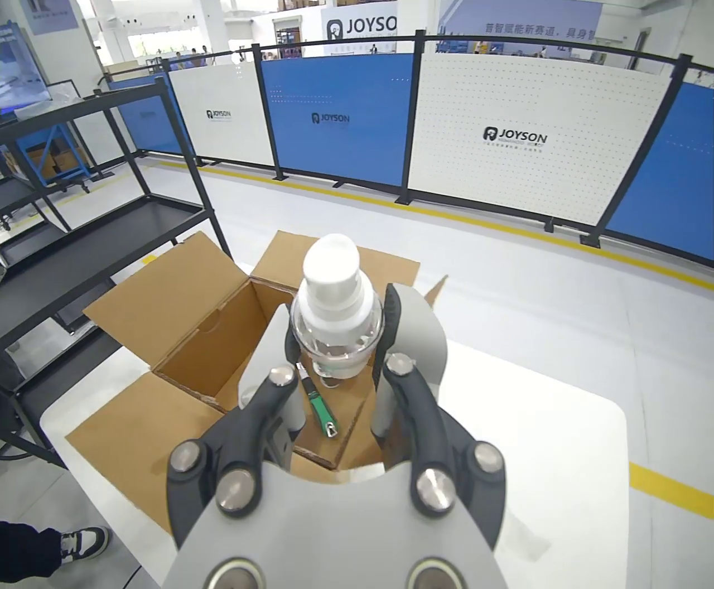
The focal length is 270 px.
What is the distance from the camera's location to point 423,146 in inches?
79.54

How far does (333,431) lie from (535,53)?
7.698 feet

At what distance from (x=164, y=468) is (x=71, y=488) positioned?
1.14 meters

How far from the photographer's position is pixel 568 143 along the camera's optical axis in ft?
5.28

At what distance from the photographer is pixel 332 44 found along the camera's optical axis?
1.87 m

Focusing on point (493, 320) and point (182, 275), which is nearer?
point (182, 275)

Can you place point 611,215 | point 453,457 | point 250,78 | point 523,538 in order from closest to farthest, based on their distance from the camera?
point 453,457, point 523,538, point 611,215, point 250,78

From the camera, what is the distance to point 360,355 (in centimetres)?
9.8

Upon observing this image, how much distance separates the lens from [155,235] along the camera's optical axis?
29.07 inches

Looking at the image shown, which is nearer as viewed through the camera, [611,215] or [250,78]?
[611,215]

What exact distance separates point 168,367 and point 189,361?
0.04m

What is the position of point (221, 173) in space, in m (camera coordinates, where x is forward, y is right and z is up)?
(2.975, -1.447, 1.450)

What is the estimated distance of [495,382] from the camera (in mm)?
501

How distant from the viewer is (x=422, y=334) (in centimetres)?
9.5

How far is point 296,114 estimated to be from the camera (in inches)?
90.01

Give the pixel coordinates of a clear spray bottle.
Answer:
[333, 296]

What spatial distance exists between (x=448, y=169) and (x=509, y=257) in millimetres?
857

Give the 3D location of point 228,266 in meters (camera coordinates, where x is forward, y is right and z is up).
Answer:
(0.490, -0.221, 0.060)
